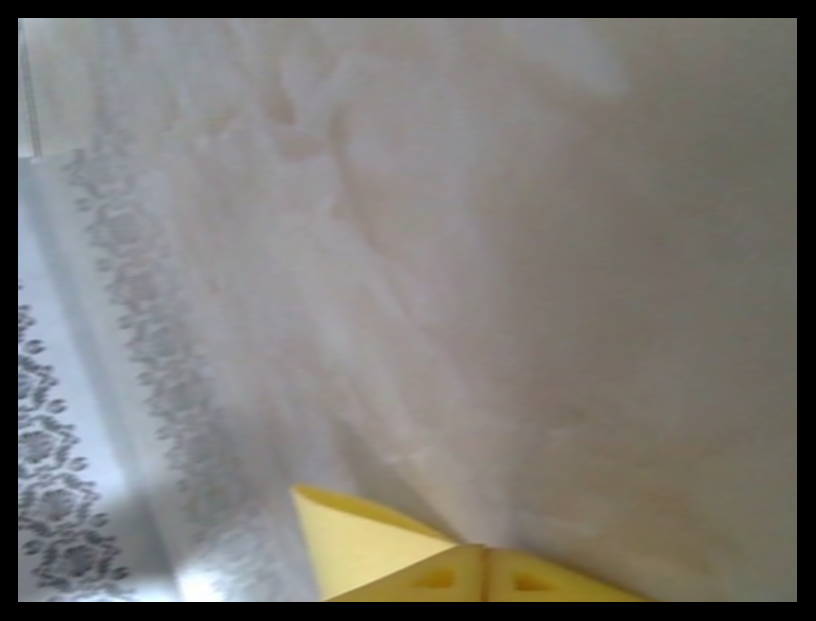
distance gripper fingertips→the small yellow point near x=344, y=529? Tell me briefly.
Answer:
About 5.3 centimeters straight-line.
